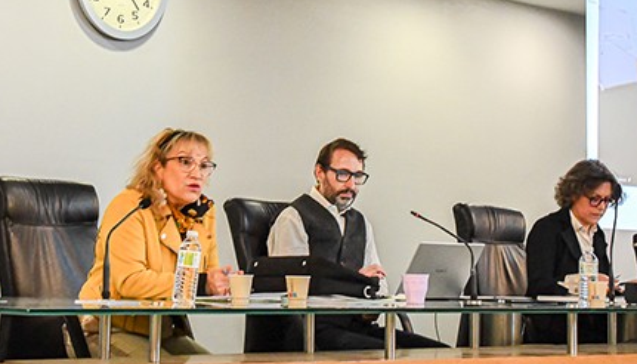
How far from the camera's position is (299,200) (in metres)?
3.97

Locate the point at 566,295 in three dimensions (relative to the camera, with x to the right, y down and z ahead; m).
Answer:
(0.83, 0.38, 3.84)

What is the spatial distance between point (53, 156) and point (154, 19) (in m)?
0.80

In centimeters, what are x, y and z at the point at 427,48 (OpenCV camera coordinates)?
(61, -75, 642)

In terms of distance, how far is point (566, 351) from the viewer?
2.54 m

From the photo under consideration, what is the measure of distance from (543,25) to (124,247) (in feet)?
14.8

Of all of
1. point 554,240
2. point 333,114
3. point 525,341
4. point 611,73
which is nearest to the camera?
point 525,341

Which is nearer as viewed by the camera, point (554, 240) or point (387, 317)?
point (387, 317)

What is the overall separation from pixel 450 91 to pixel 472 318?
3.95m

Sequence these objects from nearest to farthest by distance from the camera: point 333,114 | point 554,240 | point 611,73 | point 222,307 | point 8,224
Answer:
point 222,307 < point 8,224 < point 554,240 < point 611,73 < point 333,114

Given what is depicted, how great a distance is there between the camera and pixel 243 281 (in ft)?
7.39

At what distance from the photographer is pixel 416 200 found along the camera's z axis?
20.6 feet

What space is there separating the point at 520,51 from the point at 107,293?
4.42 meters

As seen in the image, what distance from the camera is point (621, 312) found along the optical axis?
8.66ft

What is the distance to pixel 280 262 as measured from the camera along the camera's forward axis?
3.04m

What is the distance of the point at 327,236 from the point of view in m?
3.97

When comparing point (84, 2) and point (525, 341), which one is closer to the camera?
point (525, 341)

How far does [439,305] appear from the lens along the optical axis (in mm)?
2326

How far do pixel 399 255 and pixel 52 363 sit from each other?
167 inches

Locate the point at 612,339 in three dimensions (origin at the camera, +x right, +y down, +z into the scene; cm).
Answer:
(72, 39, 283)

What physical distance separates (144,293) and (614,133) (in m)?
2.58

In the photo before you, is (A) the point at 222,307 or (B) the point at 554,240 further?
(B) the point at 554,240

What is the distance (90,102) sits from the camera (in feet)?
16.9
